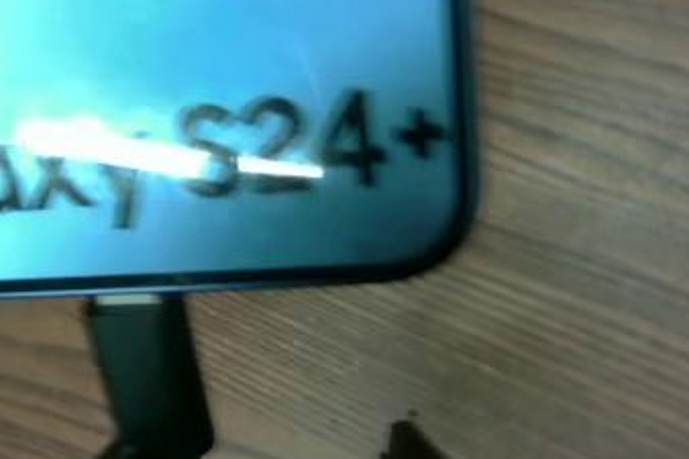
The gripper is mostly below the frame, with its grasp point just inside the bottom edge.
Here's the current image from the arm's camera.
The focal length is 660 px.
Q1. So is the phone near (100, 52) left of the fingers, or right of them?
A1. left

